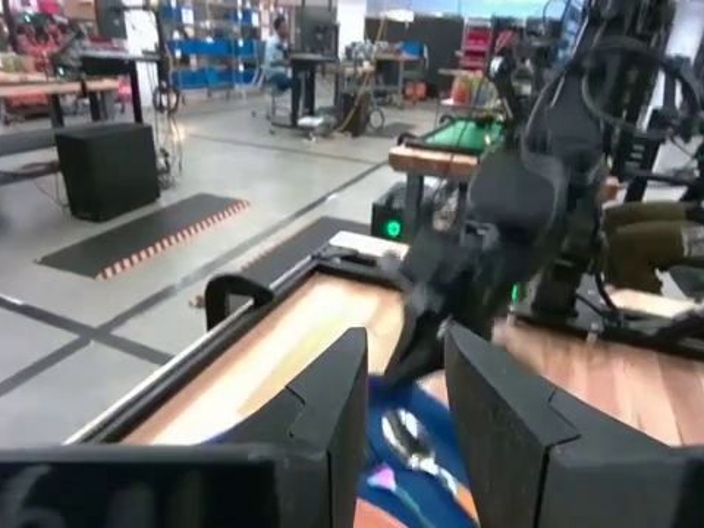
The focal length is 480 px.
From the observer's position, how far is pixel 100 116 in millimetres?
3584

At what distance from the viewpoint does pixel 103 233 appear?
114.35 inches

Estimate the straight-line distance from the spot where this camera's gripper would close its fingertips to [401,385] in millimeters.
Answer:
316

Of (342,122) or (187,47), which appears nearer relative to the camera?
(187,47)

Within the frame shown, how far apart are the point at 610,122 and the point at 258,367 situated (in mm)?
429

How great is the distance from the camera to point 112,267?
2519mm

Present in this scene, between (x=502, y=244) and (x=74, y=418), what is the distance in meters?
1.651

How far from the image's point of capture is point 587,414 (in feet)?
0.214

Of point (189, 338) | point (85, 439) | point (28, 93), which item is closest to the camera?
point (85, 439)

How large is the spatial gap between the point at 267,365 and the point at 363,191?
3.368 meters

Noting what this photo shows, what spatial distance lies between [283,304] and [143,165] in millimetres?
3016

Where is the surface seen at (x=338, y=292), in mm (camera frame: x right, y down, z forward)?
(-20, 43, 709)

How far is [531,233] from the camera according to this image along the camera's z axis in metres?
0.339

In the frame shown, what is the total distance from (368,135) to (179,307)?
3821mm

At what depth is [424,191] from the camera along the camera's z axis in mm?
1888

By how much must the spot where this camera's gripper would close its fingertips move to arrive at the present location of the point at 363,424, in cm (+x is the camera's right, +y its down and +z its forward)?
(-1.2, 0.9, -2.4)

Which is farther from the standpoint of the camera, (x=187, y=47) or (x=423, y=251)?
(x=187, y=47)

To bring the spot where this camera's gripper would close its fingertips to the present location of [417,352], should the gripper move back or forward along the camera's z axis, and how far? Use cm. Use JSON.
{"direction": "forward", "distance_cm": 29.0}

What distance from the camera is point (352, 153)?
4985 millimetres

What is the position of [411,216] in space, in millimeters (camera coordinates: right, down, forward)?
(239, -190, 1895)

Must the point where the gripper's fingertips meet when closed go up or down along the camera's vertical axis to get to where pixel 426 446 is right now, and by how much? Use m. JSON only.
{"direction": "down", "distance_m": 0.151}

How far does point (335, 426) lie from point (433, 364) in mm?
354

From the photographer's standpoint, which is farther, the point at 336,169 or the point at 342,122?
the point at 342,122

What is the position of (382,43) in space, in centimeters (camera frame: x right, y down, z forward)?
(31.8, -230.3, 495.0)

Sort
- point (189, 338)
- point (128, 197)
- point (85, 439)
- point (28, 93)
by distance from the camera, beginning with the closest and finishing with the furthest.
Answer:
point (85, 439) < point (189, 338) < point (28, 93) < point (128, 197)

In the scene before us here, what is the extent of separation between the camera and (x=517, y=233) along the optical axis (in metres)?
0.343

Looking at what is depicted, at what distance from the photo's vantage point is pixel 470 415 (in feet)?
0.284
